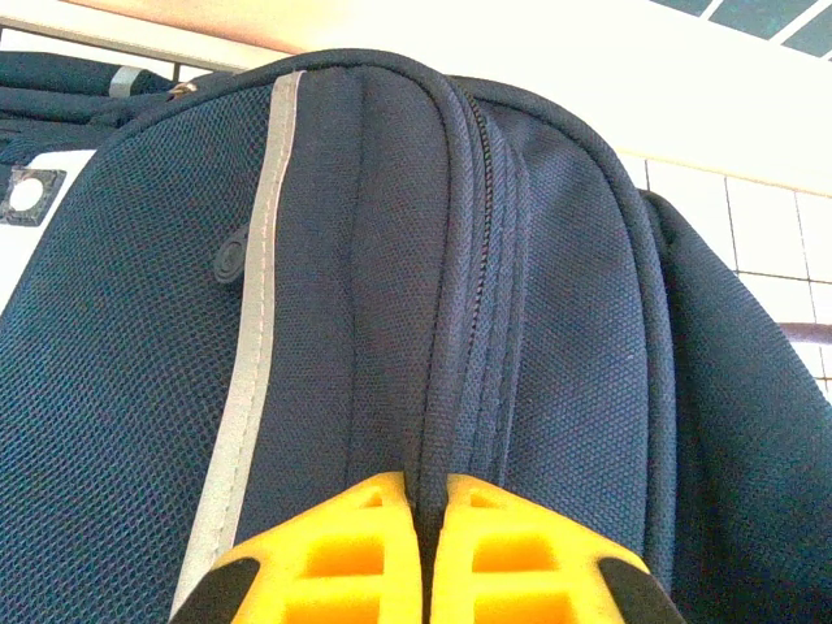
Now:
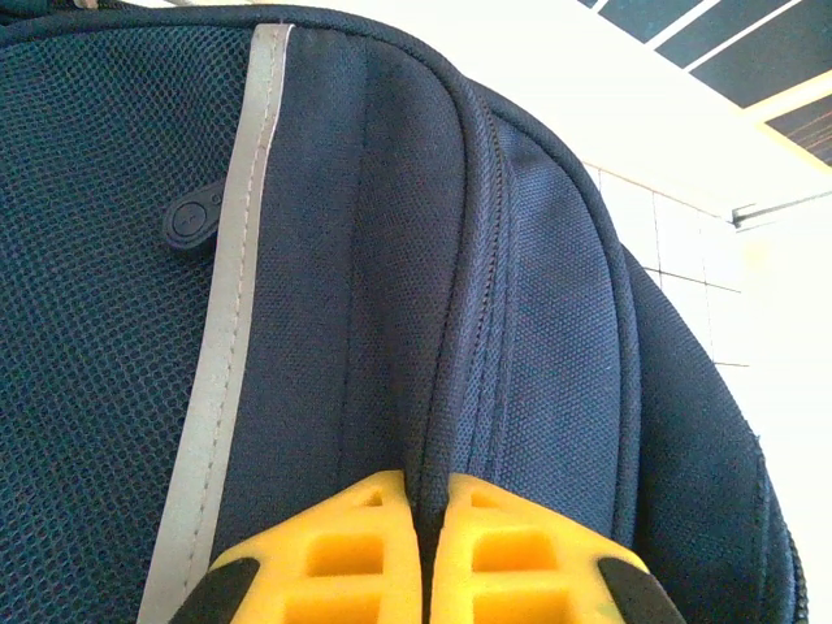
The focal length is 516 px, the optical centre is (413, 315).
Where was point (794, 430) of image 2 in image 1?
out of view
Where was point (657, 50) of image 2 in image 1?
[784, 43]
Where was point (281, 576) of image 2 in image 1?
on the gripper
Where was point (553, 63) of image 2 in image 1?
[660, 77]
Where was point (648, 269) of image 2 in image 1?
[792, 280]
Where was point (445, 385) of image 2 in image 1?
moved
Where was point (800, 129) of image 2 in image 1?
out of view
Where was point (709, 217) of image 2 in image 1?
out of view
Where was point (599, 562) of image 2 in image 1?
on the gripper
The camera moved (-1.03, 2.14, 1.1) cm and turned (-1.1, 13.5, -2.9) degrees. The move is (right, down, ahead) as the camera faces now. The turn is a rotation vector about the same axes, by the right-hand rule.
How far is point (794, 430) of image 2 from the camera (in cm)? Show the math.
In image 1: out of view, so can't triangulate
Estimated depth: about 67.3 cm
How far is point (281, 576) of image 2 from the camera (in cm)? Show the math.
In image 1: it moves with the camera, so can't triangulate
Estimated depth: about 6.0 cm
